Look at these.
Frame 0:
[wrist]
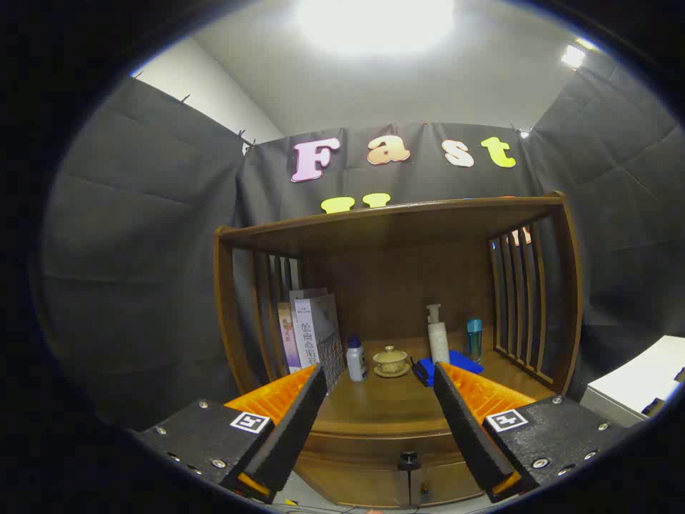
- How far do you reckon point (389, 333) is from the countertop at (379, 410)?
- 10.8 inches
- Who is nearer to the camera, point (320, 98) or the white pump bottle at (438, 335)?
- the white pump bottle at (438, 335)
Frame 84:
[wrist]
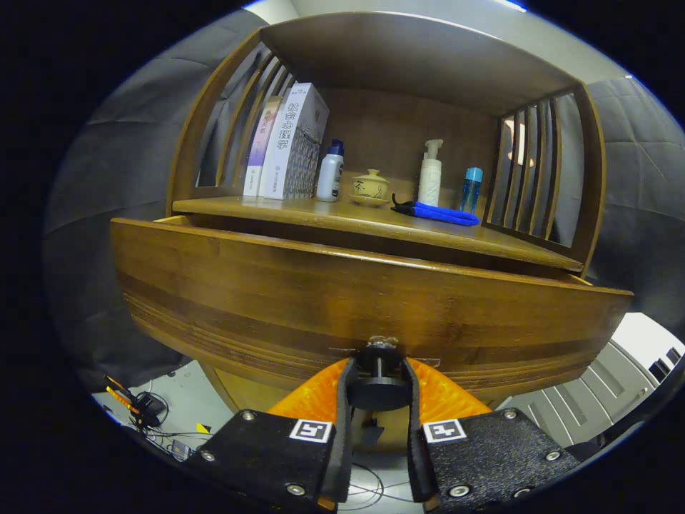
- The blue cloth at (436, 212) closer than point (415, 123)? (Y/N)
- Y
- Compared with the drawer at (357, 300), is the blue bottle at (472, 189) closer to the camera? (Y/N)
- N
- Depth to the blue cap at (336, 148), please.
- 15.2 inches
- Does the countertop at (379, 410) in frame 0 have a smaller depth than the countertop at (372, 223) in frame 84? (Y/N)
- N
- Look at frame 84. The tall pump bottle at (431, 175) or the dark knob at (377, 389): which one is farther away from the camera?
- the tall pump bottle
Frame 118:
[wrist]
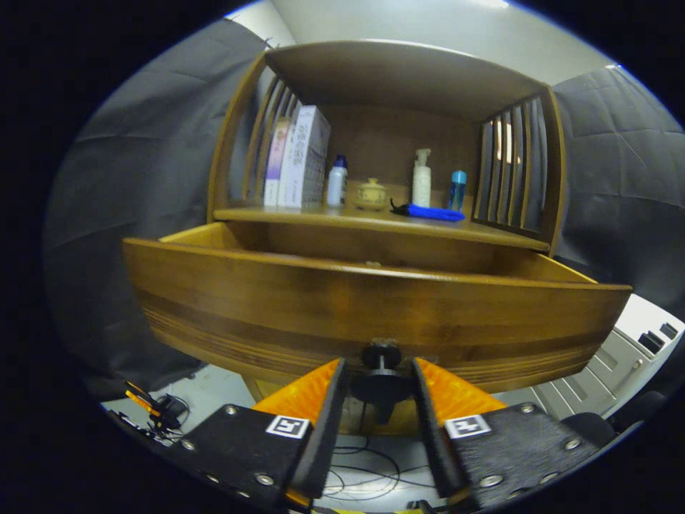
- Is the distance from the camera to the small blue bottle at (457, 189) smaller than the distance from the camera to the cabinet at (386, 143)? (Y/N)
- Y
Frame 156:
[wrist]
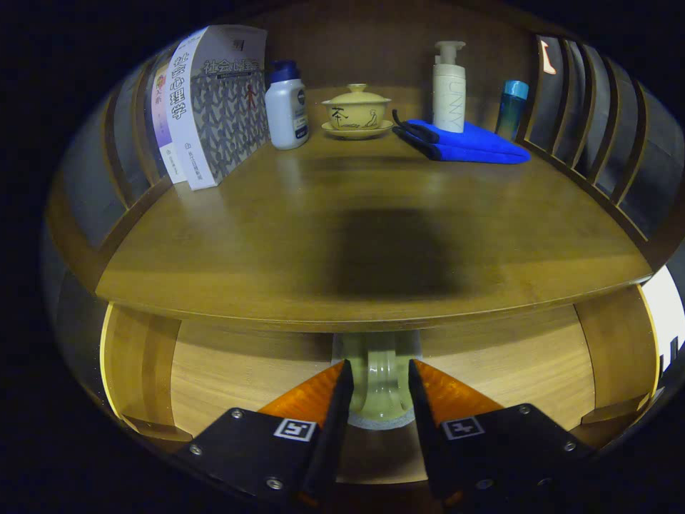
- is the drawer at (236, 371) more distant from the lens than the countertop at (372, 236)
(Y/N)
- Y
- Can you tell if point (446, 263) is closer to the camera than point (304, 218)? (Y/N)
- Y
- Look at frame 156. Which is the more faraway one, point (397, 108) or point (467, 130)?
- point (397, 108)
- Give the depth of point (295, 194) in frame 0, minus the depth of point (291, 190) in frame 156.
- 37.1 inches
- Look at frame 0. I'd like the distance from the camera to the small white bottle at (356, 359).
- 18.4 inches
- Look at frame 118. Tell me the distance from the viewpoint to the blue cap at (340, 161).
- 18.7 inches
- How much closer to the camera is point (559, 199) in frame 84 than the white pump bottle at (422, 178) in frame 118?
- 10.3 inches
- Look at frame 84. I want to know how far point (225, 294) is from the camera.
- 5.8 inches
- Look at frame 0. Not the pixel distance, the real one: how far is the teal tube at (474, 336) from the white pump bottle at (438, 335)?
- 3.4 inches
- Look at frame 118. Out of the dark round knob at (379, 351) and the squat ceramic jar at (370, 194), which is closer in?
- the dark round knob
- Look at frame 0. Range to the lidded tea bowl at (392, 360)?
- 18.2 inches
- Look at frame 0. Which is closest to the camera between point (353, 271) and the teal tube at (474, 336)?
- the teal tube at (474, 336)
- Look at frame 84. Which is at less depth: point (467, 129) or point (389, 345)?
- point (389, 345)
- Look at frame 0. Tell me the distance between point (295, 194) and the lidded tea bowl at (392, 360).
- 37.6 inches
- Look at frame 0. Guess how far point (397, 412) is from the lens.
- 12.5 inches
